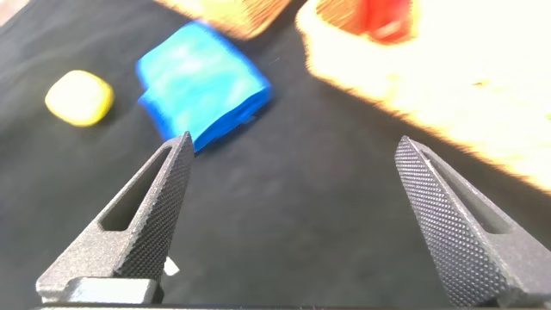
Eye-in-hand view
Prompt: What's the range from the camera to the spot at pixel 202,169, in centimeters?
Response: Around 32cm

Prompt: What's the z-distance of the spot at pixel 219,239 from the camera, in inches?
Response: Around 11in

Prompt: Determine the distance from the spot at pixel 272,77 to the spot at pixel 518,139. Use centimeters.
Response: Around 24cm

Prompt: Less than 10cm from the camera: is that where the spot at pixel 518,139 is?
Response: No

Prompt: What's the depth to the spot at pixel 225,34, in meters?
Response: Around 0.40m

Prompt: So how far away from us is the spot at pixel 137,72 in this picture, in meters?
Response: Around 0.41m

